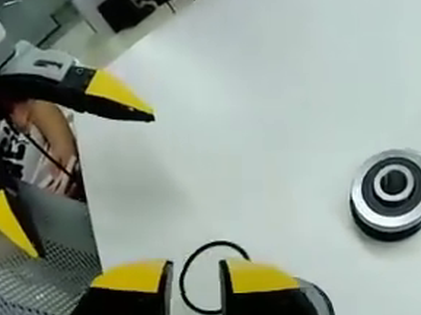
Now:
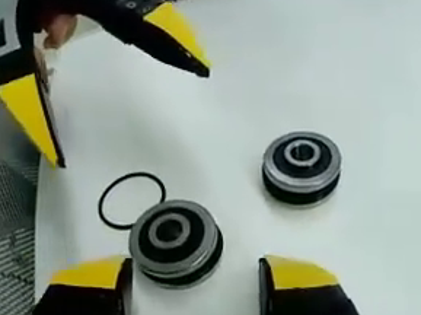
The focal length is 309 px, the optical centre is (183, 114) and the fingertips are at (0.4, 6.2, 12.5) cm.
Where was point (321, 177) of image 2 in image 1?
[416, 210]
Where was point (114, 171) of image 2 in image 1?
[183, 244]
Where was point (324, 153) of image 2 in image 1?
[417, 179]
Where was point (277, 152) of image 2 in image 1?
[365, 186]
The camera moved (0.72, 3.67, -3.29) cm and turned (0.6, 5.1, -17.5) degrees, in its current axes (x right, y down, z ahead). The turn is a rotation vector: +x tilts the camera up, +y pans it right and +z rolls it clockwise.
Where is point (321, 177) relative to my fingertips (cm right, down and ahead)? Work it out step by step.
Same point in image 1: (416, 210)
Lens distortion: too large to triangulate
Depth ≈ 13.9 cm
Right of the camera ≈ 6.8 cm
Down from the camera ≈ 3.1 cm
From the fingertips = (right, down, depth) − fingertips = (6.8, 3.1, 13.9) − (0.4, 6.2, 12.5) = (6.4, -3.1, 1.4) cm
Would the fingertips close on that exact spot? no
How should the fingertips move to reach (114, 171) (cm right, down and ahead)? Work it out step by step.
Same point in image 1: (183, 244)
Lens distortion: too large to triangulate
Depth ≈ 20.8 cm
Right of the camera ≈ -4.8 cm
Down from the camera ≈ 3.9 cm
From the fingertips = (right, down, depth) − fingertips = (-4.8, 3.9, 20.8) − (0.4, 6.2, 12.5) = (-5.2, -2.3, 8.3) cm
Would the fingertips close on that exact spot? no
